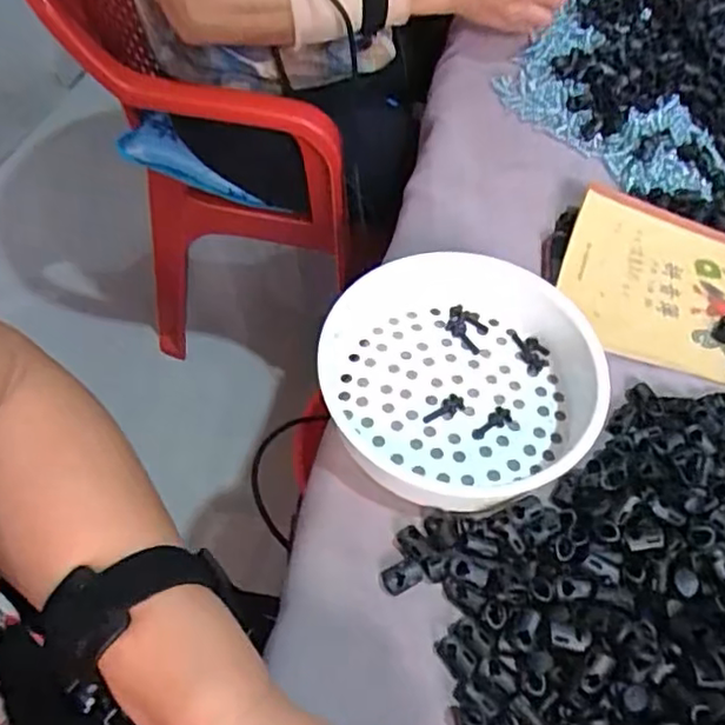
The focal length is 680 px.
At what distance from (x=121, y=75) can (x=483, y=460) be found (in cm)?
50.1

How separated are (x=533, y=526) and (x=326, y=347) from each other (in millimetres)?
152

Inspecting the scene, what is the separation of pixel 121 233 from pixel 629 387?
967 millimetres

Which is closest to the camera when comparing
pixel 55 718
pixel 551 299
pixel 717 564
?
pixel 55 718

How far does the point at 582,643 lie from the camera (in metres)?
0.324

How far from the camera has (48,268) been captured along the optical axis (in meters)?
1.216

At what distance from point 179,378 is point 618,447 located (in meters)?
0.840

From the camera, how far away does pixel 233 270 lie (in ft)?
3.865

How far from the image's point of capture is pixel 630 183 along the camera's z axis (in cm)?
57.3

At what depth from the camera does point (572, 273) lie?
500mm

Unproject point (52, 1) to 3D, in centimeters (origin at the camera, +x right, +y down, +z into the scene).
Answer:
(-28.1, -32.7, 62.0)

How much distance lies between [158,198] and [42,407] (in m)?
0.594

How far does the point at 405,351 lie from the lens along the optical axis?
446mm

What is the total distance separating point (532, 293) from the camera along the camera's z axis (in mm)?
445

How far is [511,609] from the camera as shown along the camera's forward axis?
1.136 feet

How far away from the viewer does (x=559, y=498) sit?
0.386 m

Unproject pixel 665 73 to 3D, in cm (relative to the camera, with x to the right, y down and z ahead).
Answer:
(27.5, -26.2, 62.0)

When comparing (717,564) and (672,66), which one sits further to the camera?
(672,66)

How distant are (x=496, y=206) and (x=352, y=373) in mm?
204

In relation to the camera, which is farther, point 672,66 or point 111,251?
point 111,251

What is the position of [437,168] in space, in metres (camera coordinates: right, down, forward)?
(0.063, -0.163, 0.575)

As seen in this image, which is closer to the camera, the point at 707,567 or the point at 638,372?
the point at 707,567

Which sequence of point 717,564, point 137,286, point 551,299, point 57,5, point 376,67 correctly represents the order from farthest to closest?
point 137,286 → point 376,67 → point 57,5 → point 551,299 → point 717,564
